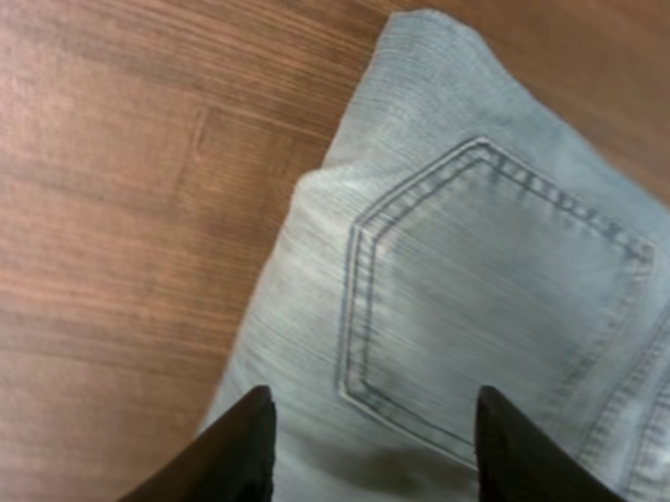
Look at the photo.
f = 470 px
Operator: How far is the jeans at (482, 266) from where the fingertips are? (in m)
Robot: 0.151 meters in a straight line.
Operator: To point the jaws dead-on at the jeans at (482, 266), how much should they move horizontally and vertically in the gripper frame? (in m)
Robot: You'd move 0.052 meters right and 0.040 meters down.
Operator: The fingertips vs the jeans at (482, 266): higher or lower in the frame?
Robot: In the frame, the fingertips appear lower than the jeans at (482, 266).
